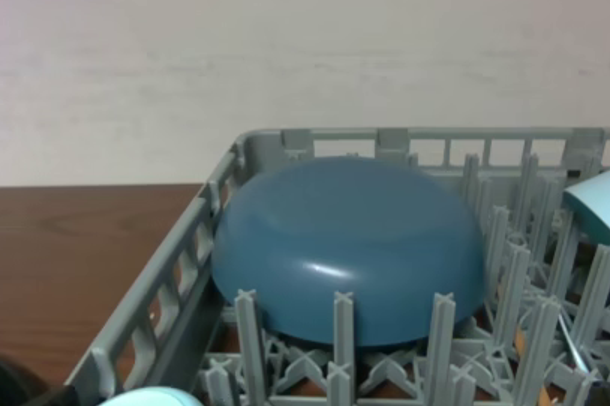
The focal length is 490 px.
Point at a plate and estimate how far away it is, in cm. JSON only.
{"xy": [346, 250], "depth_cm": 28.8}
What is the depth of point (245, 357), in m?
0.28
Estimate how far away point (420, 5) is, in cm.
50.5
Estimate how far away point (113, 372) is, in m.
0.22
